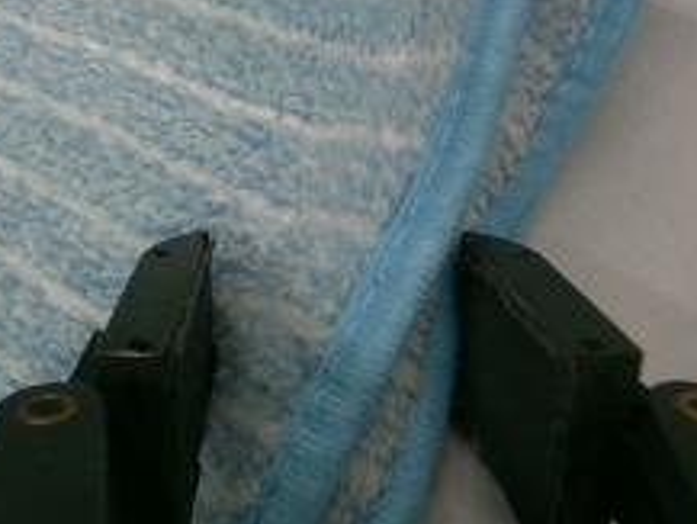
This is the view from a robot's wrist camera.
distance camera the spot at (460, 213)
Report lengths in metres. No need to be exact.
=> 0.09 m
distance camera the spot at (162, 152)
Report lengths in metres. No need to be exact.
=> 0.13 m
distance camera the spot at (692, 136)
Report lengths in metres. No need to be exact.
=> 0.12 m
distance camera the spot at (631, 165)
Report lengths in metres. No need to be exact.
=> 0.12 m
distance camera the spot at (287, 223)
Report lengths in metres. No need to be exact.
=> 0.11 m
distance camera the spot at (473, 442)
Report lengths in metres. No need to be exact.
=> 0.09 m
